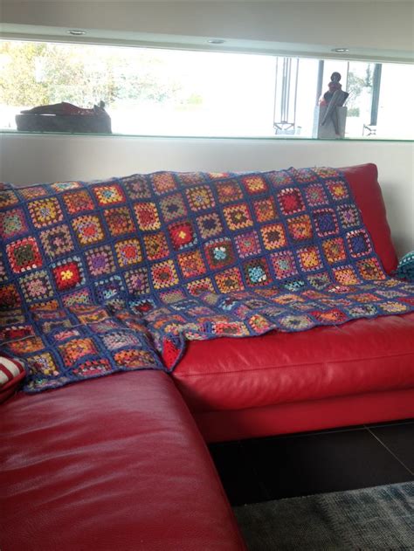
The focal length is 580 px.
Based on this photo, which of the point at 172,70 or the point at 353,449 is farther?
the point at 172,70

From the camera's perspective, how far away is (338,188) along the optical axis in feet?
8.05

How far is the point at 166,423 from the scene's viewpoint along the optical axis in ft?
4.31

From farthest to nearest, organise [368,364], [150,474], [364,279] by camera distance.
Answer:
[364,279]
[368,364]
[150,474]

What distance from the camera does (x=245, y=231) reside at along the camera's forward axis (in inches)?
90.2

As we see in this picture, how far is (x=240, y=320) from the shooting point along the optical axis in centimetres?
190

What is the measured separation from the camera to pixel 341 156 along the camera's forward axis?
2801 mm

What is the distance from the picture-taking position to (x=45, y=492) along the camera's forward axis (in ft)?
3.42

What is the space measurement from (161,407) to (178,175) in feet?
3.84

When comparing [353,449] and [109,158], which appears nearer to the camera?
[353,449]

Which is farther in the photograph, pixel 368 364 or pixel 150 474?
pixel 368 364

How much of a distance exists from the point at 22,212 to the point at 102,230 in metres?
0.28

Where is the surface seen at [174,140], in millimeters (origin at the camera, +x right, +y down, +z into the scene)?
(-146, -603, 2584)

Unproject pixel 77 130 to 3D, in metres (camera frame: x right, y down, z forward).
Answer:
(-0.56, -0.63, 2.50)

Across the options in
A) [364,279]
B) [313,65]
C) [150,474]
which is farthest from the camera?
[313,65]

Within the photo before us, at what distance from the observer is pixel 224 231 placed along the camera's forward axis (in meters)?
2.27

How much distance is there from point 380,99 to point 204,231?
4.98 ft

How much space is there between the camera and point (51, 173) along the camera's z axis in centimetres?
247

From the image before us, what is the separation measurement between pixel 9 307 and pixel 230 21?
1630 millimetres

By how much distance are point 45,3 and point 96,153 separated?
648 millimetres

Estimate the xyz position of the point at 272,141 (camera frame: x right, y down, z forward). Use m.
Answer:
(0.31, -0.63, 2.72)

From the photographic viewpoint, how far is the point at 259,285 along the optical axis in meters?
2.28

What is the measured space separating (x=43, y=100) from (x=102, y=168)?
484 mm
